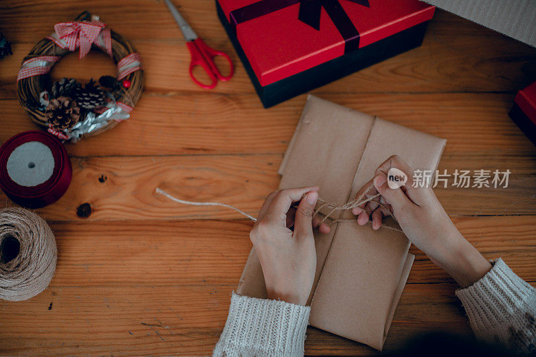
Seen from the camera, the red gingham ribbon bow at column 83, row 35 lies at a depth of 66.2 centimeters.
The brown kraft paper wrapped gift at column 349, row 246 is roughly 19.2 centimeters across.
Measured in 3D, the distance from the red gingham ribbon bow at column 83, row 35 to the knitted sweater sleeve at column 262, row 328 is 47.4 centimeters.
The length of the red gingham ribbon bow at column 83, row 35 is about 8.1 centimeters.
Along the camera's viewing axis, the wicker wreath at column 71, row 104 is 62.6 centimeters out.
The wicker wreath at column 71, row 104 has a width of 17.5 centimeters.
